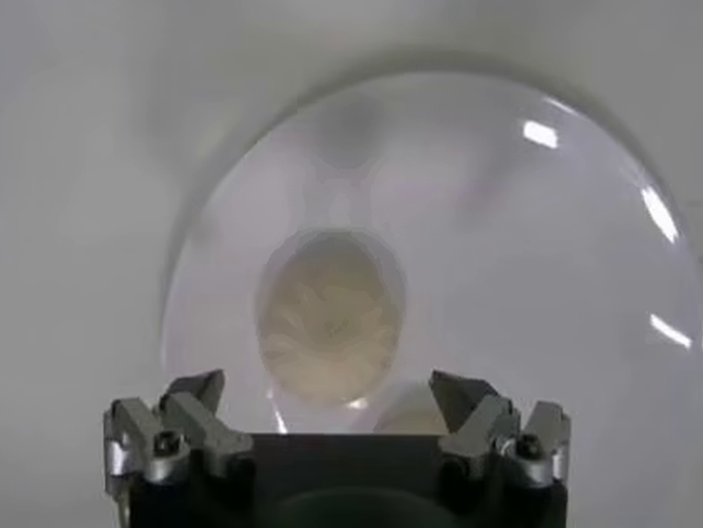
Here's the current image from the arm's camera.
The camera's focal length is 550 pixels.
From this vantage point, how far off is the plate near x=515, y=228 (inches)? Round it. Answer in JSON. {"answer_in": 13}
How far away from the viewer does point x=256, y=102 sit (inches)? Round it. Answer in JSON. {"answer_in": 12}
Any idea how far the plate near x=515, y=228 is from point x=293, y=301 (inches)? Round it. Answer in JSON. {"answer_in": 5}
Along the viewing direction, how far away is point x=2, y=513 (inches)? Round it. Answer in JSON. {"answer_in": 12}
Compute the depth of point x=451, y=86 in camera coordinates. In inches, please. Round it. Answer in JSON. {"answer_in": 13}
